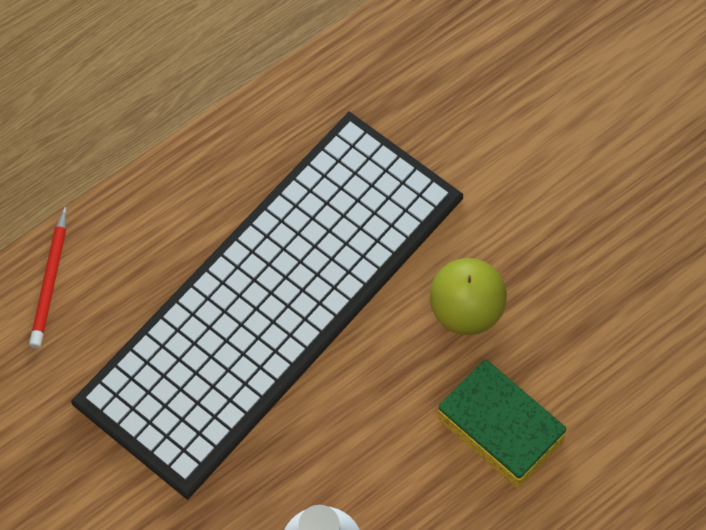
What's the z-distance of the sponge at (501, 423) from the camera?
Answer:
164cm.
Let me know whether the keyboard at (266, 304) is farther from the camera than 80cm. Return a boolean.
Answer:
True
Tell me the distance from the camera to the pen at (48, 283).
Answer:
173cm.
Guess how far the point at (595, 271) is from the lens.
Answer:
173cm.
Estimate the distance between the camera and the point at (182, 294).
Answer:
171cm.
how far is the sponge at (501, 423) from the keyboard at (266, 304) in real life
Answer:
23cm.
